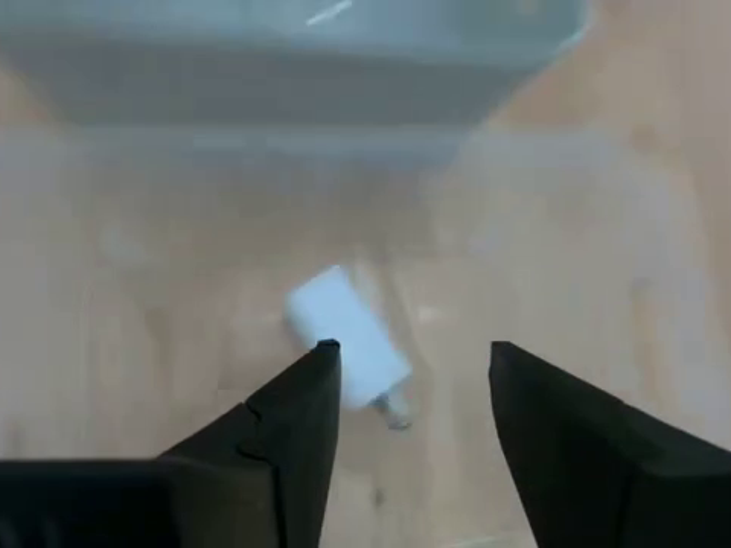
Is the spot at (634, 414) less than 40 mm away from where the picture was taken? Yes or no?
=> no
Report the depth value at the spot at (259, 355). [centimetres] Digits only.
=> 20.0
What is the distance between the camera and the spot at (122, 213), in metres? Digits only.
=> 0.201
